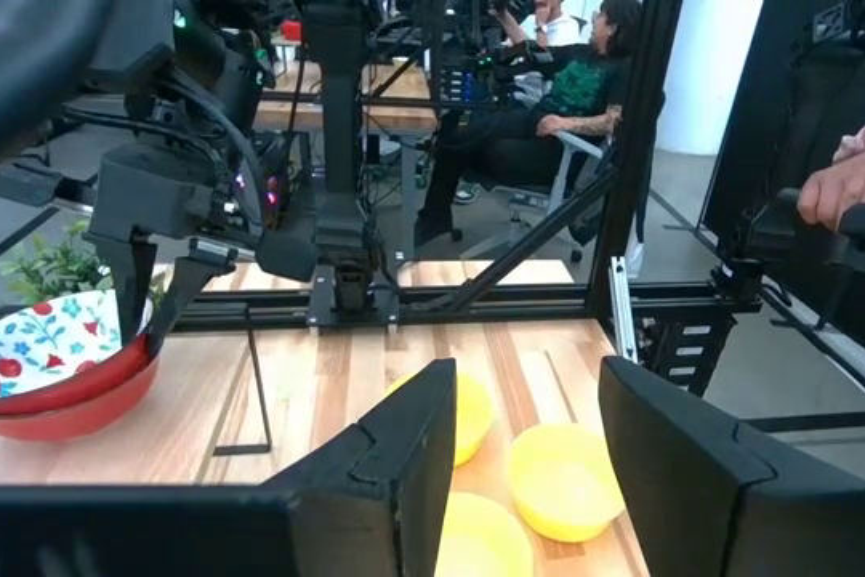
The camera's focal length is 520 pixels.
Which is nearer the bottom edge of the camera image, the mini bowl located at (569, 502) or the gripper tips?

the mini bowl located at (569, 502)

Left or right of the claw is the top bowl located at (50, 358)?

left

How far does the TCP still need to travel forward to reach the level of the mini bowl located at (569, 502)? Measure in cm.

about 30.5 cm

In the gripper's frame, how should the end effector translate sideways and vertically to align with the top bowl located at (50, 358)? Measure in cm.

left: 32.4 cm; down: 11.4 cm

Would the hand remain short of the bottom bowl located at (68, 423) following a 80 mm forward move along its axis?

yes

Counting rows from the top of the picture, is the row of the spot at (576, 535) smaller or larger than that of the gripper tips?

larger

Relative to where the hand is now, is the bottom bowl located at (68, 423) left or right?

left

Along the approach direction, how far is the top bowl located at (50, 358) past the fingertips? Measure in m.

about 0.233 m

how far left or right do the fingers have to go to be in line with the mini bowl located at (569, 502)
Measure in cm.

right: 7.0 cm

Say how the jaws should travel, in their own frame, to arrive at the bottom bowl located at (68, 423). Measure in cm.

left: 26.6 cm; down: 12.7 cm; forward: 17.0 cm

